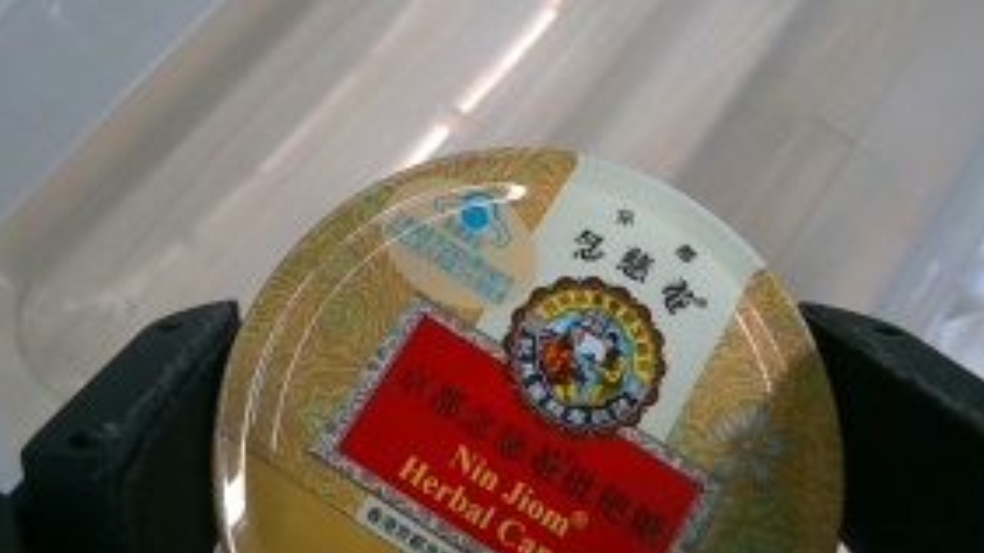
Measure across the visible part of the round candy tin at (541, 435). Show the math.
Physical size ≈ 6.5 cm
Edge pixels: (218, 435), (835, 435)
Apparent size = 835 - 218 = 617 px
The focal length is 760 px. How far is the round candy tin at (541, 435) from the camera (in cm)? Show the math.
Distance from the camera = focal length × physical size / apparent size = 760 × 6.5 / 617 = 8.0 cm
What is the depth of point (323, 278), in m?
0.081
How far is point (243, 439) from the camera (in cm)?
7.9
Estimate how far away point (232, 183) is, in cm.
23.4
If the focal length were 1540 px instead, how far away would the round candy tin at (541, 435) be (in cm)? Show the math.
Distance from the camera = focal length × physical size / apparent size = 1540 × 6.5 / 617 = 16.2 cm
